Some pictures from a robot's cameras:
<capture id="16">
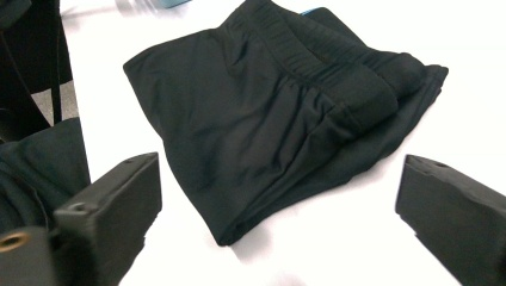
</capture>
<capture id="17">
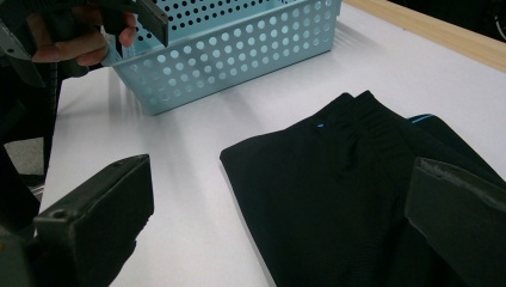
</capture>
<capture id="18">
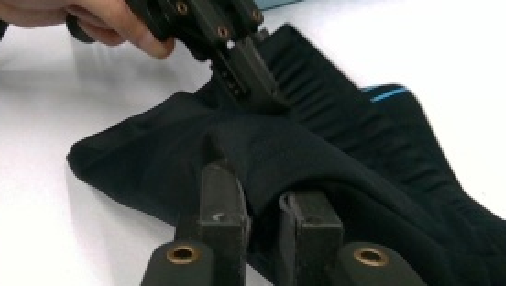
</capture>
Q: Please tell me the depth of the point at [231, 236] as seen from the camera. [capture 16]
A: Around 5.4in.
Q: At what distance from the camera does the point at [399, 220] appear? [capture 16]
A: Estimated at 5.7in.
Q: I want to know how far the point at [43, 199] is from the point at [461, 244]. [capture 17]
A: About 13.2in apart.
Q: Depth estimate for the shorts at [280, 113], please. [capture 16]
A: About 6.5in.
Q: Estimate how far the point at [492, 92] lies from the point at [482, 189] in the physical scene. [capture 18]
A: roughly 3.3in
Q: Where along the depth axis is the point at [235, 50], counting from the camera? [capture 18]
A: It's about 7.5in away.
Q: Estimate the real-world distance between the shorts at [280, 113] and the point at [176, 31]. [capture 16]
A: It's about 7.9in.
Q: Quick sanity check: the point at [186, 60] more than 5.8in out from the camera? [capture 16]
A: Yep
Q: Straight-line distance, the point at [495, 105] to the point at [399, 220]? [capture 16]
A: Looks like 4.7in.
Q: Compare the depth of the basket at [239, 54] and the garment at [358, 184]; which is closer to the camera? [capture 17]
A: The nearer one is the garment.
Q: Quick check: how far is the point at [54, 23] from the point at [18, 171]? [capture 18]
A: About 3.7in.
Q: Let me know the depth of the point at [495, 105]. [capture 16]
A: Depth: 7.1in.
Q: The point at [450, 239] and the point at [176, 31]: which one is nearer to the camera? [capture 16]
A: It's the point at [450, 239].
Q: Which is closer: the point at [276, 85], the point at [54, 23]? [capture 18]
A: Looks like the point at [276, 85].
